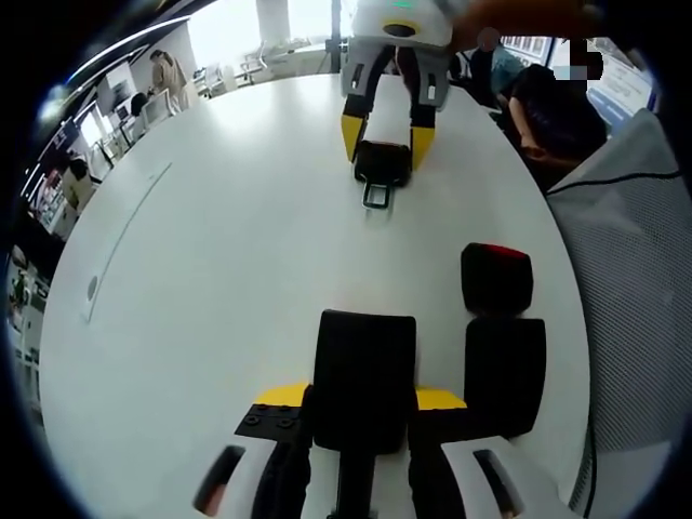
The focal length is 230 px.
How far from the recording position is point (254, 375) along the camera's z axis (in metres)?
0.13

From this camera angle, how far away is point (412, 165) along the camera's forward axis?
193mm

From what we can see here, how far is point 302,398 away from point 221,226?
168mm

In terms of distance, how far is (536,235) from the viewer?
178mm

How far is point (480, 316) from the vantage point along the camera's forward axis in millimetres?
141

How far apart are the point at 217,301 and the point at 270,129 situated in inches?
10.10

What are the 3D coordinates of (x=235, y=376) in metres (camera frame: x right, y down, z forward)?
(-0.080, 0.066, 0.124)

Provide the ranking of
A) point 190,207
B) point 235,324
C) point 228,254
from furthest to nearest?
point 190,207
point 228,254
point 235,324

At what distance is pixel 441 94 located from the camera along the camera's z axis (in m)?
0.14

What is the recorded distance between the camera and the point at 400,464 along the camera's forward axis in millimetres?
101

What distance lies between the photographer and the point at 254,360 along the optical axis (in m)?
0.13

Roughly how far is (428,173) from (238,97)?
52.3 centimetres

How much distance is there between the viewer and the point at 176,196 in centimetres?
20.7

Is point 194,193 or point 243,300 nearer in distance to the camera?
point 243,300

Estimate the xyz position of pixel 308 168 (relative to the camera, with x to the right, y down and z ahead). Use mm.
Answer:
(-50, -110, 212)

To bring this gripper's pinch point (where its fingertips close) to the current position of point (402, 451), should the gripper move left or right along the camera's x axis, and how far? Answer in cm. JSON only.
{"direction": "right", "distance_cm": 2.3}

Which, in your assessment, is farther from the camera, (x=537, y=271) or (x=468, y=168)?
(x=468, y=168)

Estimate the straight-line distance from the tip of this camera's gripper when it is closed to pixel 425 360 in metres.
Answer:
0.04

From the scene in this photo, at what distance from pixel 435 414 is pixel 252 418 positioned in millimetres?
70

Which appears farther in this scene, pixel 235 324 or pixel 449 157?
pixel 449 157

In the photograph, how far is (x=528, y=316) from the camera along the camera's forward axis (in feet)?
0.47

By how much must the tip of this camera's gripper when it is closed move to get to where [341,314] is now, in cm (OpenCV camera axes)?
(-1.1, -4.0, -0.6)

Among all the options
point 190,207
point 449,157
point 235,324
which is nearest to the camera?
point 235,324

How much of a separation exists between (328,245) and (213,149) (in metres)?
0.26

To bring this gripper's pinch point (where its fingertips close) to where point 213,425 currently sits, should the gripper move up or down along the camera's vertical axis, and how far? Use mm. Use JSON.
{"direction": "down", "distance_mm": 42}

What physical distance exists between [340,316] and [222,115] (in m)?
0.50

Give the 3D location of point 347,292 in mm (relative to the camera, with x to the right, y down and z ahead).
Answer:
(-7, 11, 152)
